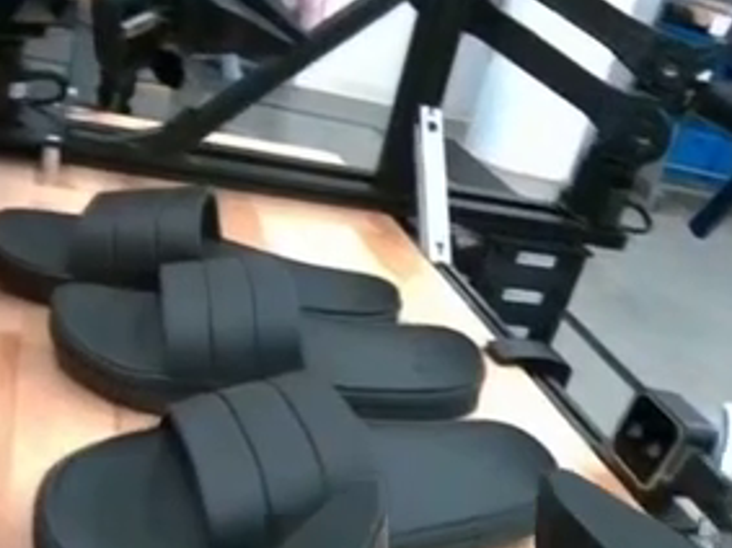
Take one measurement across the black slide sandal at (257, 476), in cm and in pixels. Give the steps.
Physical size ≈ 24.2 cm
Endpoints: (39, 488), (551, 462)
Size in the image = √((551 − 39)² + (488 − 462)²) = 513 px
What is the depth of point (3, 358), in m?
0.44
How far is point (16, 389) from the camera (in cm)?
41.4
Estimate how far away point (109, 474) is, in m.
0.34
